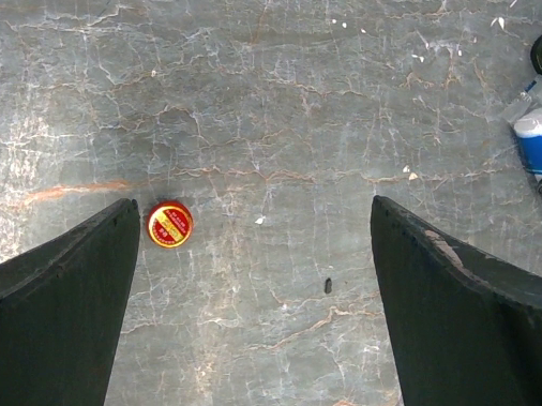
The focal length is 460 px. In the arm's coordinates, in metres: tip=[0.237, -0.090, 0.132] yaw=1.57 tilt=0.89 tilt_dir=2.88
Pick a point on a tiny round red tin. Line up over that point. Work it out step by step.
Tiny round red tin: pixel (170, 224)
Spot straight below the gripper: (189, 176)
Offset right in the image ~ -0.012 m
Offset up in the image ~ -0.025 m
Image right, in the arm's axes = (cos(yaw), sin(yaw)) = (cos(1.57), sin(1.57)) = (0.001, 1.000)
Image up, in the arm's axes = (-sin(yaw), cos(yaw)) = (-1.000, 0.001)
Move = offset right * image right + offset up * image up = -0.012 * (0.001, 1.000) + (-0.025) * (-1.000, 0.001) = (0.025, -0.012) m
Target = tip + move = (0.237, -0.090) + (0.025, -0.012) = (0.262, -0.102) m
Distance to move = sqrt(0.025**2 + (-0.012)**2) = 0.028 m
Lined up before the move (within 0.02 m)? 0.028 >= 0.02, so no
